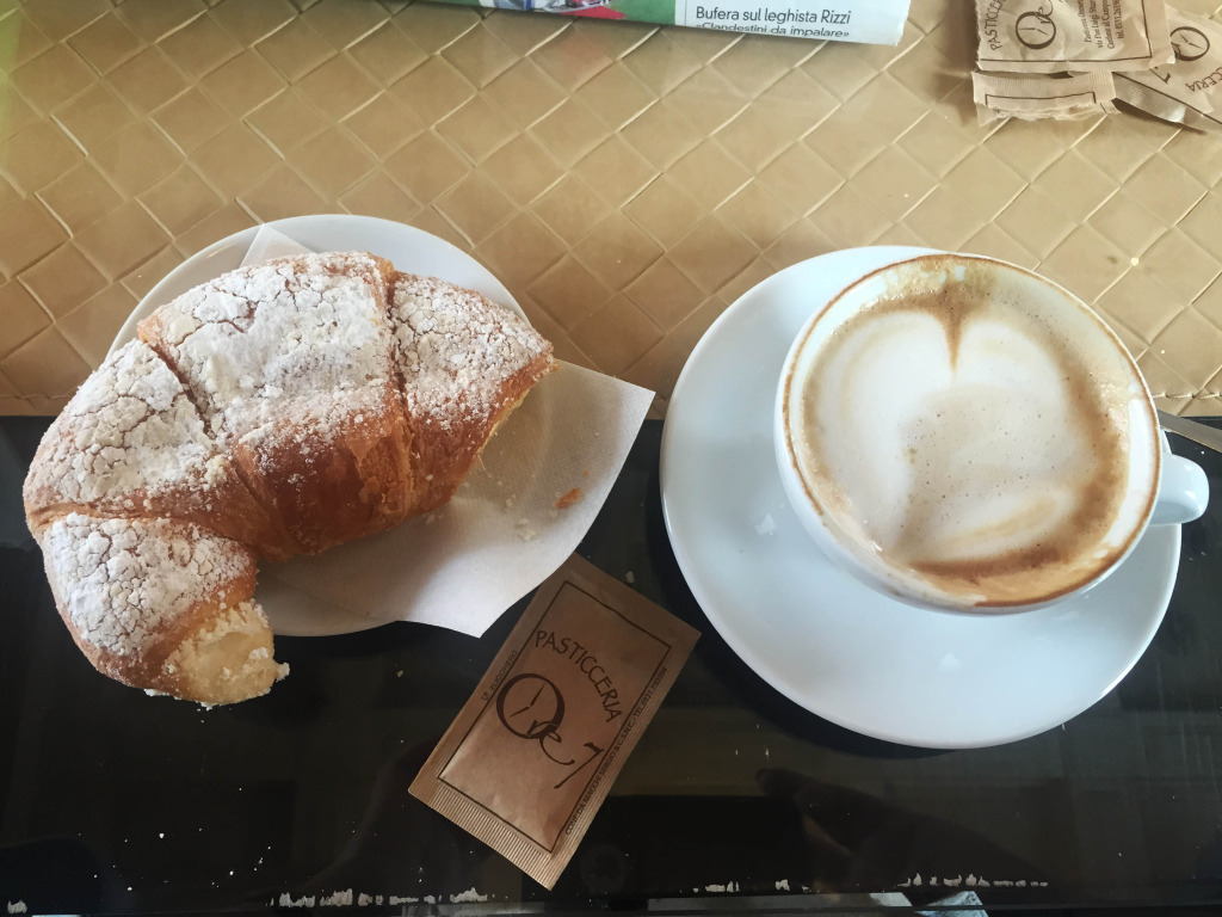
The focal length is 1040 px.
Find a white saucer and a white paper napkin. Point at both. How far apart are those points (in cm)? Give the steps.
White saucer: at (837, 610), depth ≈ 29.2 cm
White paper napkin: at (477, 516), depth ≈ 30.4 cm
Difference in the image plane ≈ 10.5 cm
Depth difference = 30.4 − 29.2 = 1.2 cm
Straight-line distance = √(difference in the image plane² + depth difference²) = √(10.5² + 1.2²) = 10.6 cm
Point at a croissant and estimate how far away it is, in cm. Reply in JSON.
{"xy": [259, 454], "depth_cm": 26.5}
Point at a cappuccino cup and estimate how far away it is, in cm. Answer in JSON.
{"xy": [973, 438], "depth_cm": 28.2}
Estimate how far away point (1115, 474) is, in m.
0.280
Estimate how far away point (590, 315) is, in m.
0.346
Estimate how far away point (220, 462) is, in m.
0.264
